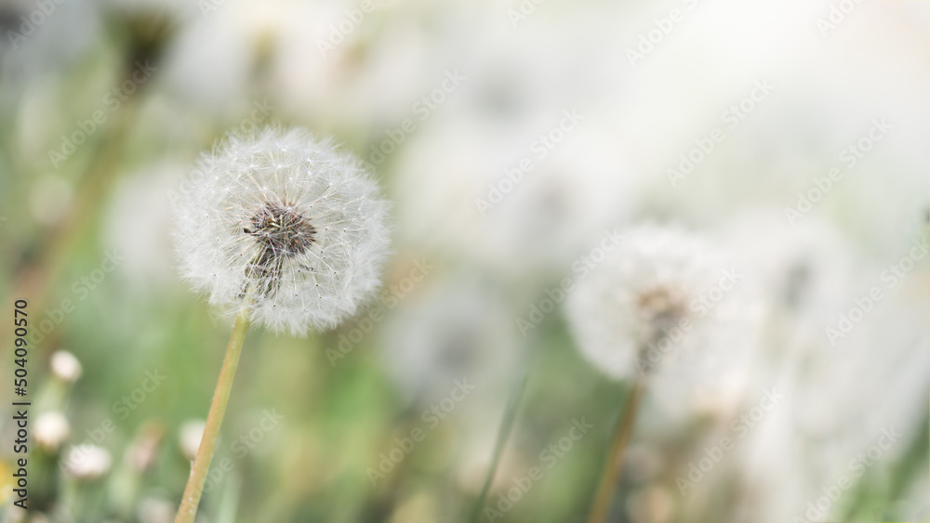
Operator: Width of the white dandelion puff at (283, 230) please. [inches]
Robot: 1.8
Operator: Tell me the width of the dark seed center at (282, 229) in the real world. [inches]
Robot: 0.5
